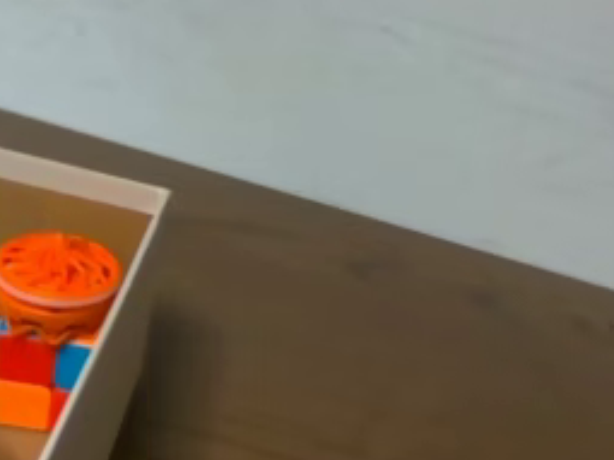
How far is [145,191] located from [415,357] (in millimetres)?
210

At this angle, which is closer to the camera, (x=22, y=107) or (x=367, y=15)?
(x=367, y=15)

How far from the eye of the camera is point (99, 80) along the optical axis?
60.9 centimetres

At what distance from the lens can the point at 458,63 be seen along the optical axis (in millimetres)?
575

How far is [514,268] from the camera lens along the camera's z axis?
0.61 meters

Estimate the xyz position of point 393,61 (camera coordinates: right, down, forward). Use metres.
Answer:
(0.063, -0.121, 0.580)

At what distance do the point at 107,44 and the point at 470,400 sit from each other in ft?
1.23

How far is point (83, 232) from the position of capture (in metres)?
0.33

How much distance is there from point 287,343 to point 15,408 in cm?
17.0

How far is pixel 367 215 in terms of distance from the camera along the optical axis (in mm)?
630

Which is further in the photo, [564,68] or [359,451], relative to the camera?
[564,68]

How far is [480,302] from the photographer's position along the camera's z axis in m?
0.55

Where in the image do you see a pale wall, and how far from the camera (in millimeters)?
[497,30], 563 millimeters

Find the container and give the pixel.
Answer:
[73, 441]

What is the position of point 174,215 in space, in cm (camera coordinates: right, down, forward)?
(-9.2, -0.9, 54.6)

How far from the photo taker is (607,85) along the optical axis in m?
0.57

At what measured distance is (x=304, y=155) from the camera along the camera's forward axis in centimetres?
61.4

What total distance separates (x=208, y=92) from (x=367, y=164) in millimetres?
133

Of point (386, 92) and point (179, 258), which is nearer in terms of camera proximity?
point (179, 258)
